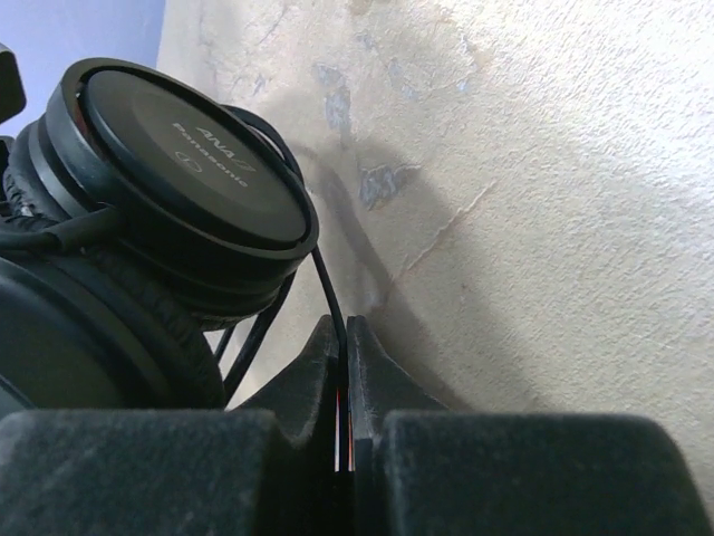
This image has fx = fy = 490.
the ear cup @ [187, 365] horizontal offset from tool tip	left by 1.3 inches
